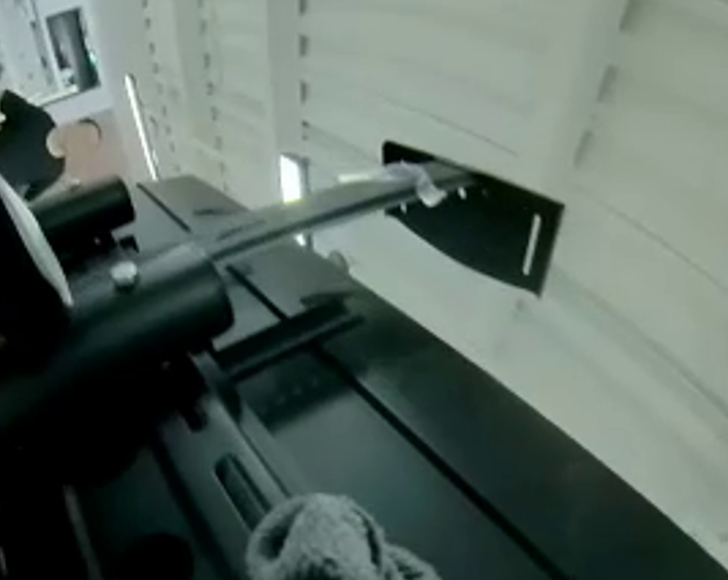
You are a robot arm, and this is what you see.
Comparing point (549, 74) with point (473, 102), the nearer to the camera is point (549, 74).
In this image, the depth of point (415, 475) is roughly 0.25 m.
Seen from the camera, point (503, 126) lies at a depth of 1.61 m.
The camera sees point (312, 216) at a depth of 0.34 m.
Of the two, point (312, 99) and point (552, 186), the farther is point (312, 99).
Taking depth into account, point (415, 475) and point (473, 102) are 1.73 m apart.
